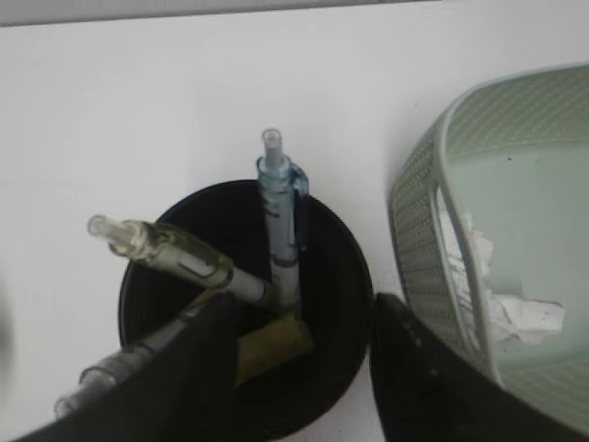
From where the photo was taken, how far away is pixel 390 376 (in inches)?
3.97

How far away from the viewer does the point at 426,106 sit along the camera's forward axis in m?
0.292

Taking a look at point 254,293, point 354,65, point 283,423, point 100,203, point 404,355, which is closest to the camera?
point 404,355

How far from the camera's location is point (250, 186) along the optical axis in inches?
6.28

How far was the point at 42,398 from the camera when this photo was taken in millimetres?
218

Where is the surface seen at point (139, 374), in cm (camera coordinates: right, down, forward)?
(-2.7, 3.0, 8.0)

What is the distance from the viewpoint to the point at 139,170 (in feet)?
0.817

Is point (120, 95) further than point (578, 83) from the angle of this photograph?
Yes

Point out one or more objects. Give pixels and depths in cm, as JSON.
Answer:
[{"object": "holder", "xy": [361, 267], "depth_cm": 15.9}, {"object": "green basket", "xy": [423, 231], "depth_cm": 20.7}, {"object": "yellowish eraser", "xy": [271, 342], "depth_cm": 18.7}]

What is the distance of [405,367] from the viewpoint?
0.090 metres

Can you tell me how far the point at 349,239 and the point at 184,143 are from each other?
135 mm

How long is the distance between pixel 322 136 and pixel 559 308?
0.513 ft

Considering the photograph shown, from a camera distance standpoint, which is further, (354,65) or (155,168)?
(354,65)

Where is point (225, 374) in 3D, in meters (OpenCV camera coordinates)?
(-0.015, 0.038, 0.102)

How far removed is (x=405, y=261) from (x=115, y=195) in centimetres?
15.9

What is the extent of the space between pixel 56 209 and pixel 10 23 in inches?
4.34

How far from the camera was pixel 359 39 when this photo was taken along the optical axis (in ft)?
0.961

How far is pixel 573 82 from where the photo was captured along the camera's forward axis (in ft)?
0.707
